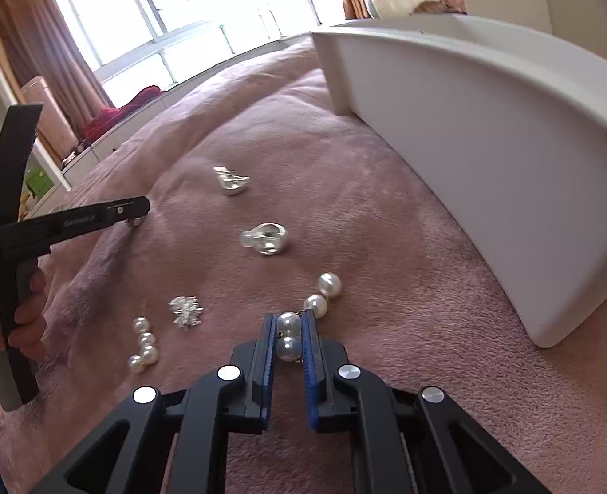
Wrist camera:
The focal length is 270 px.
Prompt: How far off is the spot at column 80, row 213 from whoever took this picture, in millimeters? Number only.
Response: 130

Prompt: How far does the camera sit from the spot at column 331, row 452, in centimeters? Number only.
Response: 8.7

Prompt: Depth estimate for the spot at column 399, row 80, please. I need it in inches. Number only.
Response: 4.7

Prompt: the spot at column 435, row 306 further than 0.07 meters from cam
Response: Yep

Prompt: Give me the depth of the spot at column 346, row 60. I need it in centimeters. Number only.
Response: 18.8

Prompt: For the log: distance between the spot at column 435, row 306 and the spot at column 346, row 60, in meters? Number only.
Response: 0.199

